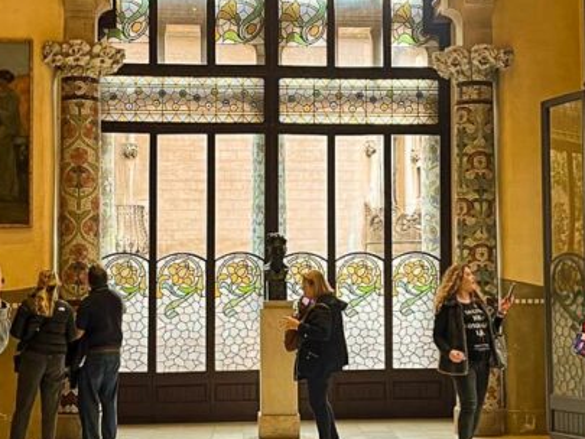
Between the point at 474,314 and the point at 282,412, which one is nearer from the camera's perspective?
the point at 474,314

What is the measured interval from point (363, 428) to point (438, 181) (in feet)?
8.34

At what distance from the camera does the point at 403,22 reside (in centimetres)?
1177

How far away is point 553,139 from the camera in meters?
10.4

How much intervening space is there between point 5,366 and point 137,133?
2542 mm

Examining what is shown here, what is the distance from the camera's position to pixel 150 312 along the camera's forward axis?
11.3 metres

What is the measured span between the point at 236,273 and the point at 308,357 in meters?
2.29

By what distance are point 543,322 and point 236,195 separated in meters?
3.19

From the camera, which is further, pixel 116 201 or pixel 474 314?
pixel 116 201

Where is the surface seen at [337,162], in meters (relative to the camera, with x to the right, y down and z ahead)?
(0.44, -0.56, 11.61)

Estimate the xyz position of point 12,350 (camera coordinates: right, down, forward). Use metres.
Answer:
(-2.55, 1.19, 10.72)

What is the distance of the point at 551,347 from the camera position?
1031cm

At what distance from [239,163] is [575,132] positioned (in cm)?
329

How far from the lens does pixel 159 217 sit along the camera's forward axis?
37.4 ft

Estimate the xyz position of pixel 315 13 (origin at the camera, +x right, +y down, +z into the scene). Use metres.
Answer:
(0.23, -2.05, 11.69)

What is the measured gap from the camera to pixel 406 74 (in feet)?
38.2

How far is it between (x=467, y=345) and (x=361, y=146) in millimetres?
3551

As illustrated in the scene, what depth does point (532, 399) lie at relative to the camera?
11059 mm

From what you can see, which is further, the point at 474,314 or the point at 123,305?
the point at 123,305

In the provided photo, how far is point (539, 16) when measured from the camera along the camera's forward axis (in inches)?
447

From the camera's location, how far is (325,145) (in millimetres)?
11629
